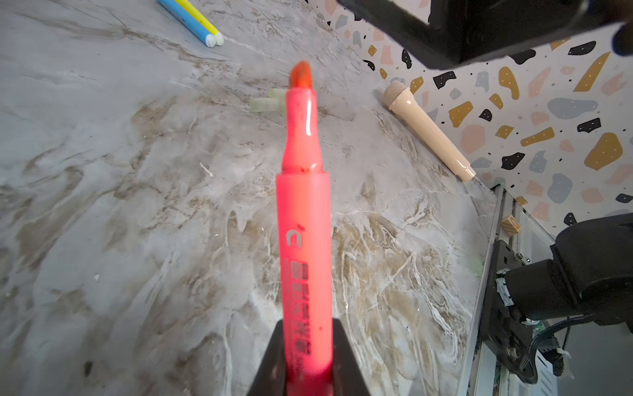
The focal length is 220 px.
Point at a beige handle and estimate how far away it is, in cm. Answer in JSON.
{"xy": [405, 108], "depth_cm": 43.8}
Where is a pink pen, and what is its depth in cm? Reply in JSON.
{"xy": [302, 180], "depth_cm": 5.7}
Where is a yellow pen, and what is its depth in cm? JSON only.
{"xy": [196, 14], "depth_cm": 30.8}
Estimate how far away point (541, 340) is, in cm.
30.1
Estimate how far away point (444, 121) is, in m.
0.550
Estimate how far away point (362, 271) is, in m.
0.235
